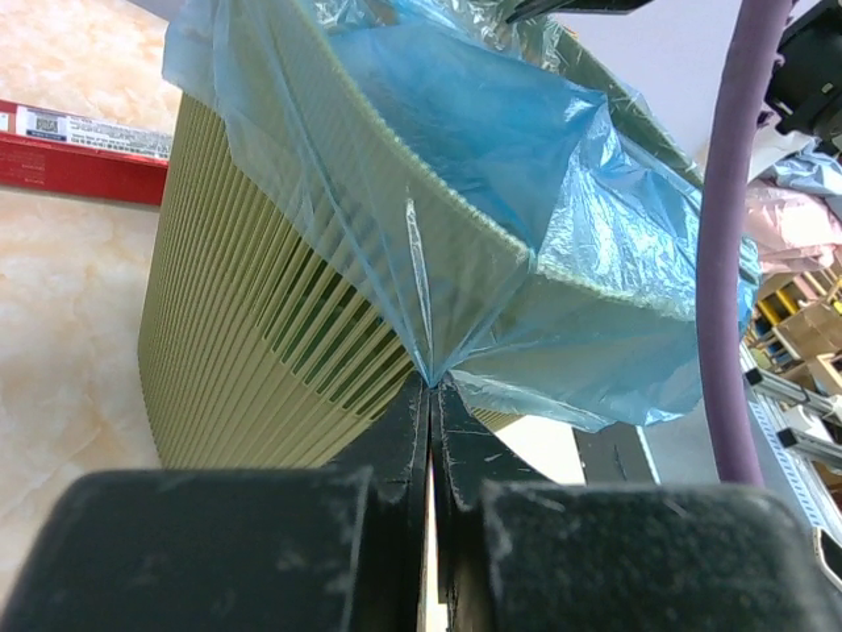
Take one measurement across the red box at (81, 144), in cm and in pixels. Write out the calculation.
Actual span ≈ 6.1 cm
Edge pixels: (74, 194), (86, 117)
Span in the image = √((86 − 74)² + (194 − 117)²) = 78 px
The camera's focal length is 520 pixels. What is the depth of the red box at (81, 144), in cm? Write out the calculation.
Distance from the camera = focal length × actual span ÷ span in the image = 520 × 6.1 ÷ 78 = 40.7 cm
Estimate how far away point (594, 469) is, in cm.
56.7
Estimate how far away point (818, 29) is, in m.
0.45
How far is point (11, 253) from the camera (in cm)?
35.9
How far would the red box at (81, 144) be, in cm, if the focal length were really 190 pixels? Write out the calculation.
Distance from the camera = focal length × actual span ÷ span in the image = 190 × 6.1 ÷ 78 = 14.9 cm
